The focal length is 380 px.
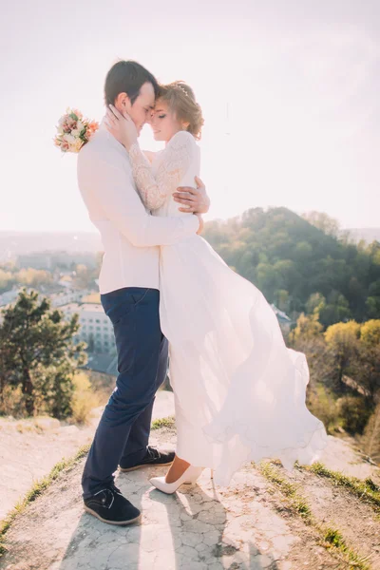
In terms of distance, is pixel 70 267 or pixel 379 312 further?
pixel 70 267

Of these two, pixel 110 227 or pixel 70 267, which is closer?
pixel 110 227

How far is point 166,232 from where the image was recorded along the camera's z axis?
2.20 m

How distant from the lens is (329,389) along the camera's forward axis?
83.0 feet

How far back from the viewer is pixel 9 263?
192 feet

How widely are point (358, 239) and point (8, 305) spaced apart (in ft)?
166

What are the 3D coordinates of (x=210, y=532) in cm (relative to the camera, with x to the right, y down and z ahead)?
(13, 156, 238)

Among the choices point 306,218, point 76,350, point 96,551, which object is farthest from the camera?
point 306,218

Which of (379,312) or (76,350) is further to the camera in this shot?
(379,312)

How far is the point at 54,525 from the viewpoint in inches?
97.9

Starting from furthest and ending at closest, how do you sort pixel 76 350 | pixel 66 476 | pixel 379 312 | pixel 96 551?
1. pixel 379 312
2. pixel 76 350
3. pixel 66 476
4. pixel 96 551

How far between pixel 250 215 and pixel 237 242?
1082cm

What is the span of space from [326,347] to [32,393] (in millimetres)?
20824

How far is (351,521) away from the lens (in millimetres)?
3033

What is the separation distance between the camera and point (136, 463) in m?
3.06

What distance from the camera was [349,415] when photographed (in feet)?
69.1

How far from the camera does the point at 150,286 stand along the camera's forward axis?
2.32 metres

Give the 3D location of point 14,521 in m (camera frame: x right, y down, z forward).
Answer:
(-1.22, 1.64, 2.63)

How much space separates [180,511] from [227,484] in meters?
0.59

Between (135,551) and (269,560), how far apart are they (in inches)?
30.3

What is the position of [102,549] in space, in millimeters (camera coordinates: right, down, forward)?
(-515, 1551, 2221)

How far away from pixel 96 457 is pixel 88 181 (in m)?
1.72

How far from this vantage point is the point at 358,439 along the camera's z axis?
1789 centimetres
